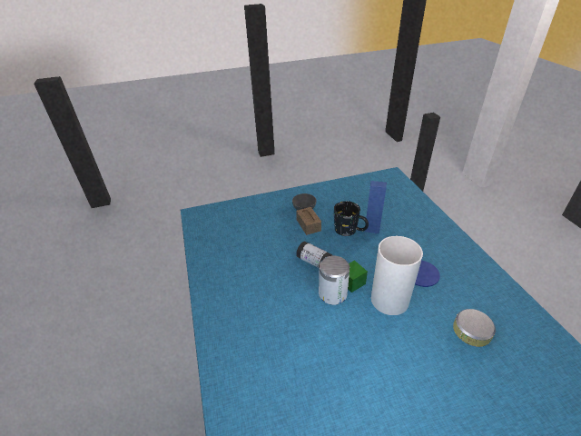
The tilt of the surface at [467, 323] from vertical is 90°.
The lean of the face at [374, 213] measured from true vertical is 0°.
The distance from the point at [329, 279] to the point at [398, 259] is 18 cm.
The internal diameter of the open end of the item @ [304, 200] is 8 cm.
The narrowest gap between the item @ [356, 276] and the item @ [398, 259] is 3 cm.
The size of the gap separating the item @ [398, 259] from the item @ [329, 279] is 6 cm.
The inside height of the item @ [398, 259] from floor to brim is 17 cm.
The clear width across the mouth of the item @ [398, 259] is 9 cm.
